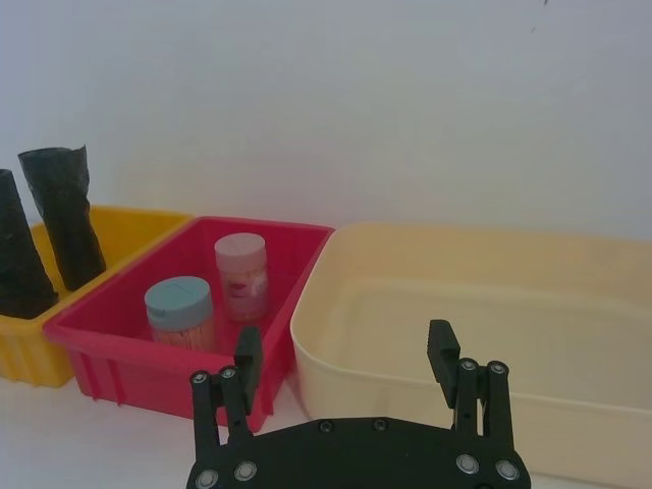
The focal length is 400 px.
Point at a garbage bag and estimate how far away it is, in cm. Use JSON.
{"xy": [55, 170], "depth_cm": 41.3}
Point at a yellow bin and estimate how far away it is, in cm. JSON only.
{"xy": [127, 231], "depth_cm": 53.7}
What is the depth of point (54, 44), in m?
0.51
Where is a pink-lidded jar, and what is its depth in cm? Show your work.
Pixel: (240, 254)
Edges: (221, 280), (265, 274)
Apparent size = sqrt((265 - 221)^2 + (280 - 274)^2) = 44 px
Real size: about 4.4 cm
Distance = focal length * real size / apparent size = 400 * 4.4 / 44 = 40.0 cm
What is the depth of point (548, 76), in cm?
39.5
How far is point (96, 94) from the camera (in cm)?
53.2
